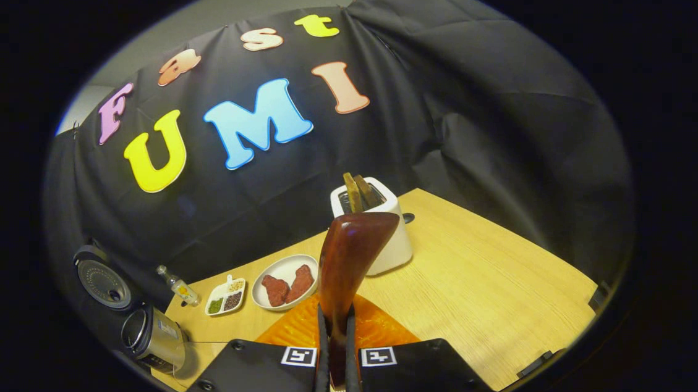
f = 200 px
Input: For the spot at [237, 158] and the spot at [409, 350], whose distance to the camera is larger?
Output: spot at [237, 158]
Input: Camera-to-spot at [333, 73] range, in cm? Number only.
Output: 69.9
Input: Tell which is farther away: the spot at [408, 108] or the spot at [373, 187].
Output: spot at [408, 108]
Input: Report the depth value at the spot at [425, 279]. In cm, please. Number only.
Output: 33.1
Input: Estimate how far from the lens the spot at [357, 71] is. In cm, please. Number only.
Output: 72.8
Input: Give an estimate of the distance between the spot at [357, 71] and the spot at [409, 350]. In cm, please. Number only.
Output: 98.1
